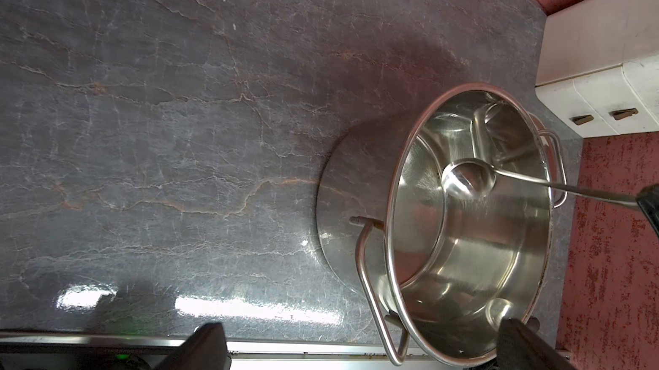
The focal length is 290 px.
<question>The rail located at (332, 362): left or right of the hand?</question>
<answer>I'm going with left.</answer>
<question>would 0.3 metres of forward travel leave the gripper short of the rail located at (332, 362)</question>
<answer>no</answer>
